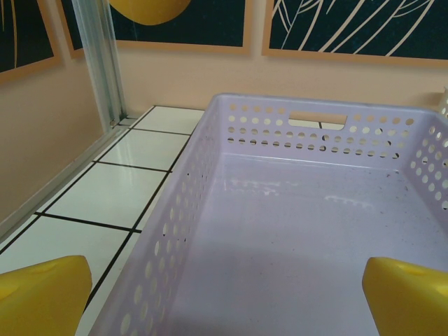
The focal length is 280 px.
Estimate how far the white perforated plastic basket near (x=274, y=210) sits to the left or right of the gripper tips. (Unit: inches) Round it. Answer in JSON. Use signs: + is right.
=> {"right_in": 2}
